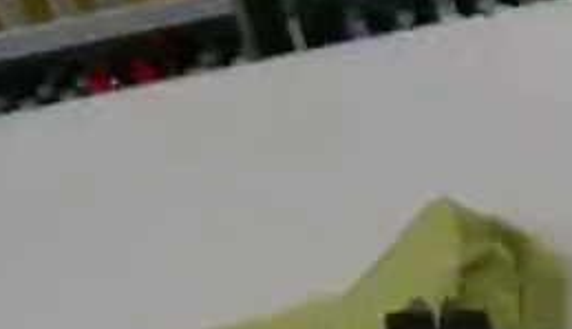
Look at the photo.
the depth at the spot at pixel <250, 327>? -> 32.7 centimetres
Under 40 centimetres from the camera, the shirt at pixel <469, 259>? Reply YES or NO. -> YES
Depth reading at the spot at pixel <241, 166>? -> 46.6 centimetres
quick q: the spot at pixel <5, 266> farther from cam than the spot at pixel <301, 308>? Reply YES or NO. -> YES
